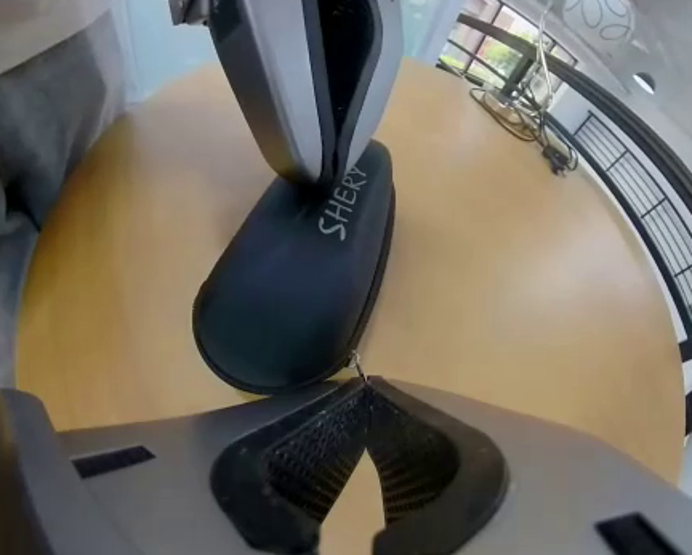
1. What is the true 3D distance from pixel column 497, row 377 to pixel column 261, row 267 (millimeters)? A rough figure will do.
156 mm
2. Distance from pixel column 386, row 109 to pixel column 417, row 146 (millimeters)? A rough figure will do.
84 mm
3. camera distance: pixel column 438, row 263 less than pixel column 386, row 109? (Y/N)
Y
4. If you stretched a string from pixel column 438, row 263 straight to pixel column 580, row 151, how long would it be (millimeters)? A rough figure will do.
1035 mm
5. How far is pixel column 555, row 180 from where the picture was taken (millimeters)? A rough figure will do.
315 mm
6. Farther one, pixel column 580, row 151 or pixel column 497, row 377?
pixel column 580, row 151
